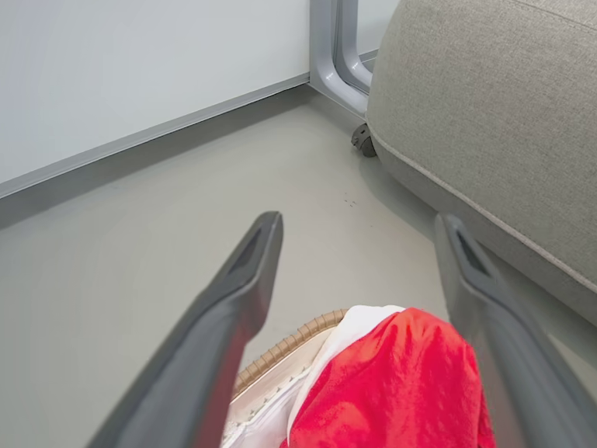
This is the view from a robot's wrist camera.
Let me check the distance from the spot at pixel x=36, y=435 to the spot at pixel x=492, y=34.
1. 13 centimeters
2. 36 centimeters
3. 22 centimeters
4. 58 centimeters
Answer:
4.
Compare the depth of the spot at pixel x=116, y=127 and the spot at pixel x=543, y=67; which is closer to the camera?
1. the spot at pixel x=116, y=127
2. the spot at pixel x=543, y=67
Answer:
2.
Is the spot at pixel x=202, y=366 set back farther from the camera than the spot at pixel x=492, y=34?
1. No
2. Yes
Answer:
1.
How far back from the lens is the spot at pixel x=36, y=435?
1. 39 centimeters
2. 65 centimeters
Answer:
1.
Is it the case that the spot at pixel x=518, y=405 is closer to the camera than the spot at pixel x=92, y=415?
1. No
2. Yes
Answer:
2.
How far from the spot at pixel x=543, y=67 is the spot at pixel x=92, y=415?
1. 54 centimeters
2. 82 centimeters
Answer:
1.
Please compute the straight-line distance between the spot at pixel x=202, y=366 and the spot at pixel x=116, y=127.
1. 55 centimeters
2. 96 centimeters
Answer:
1.
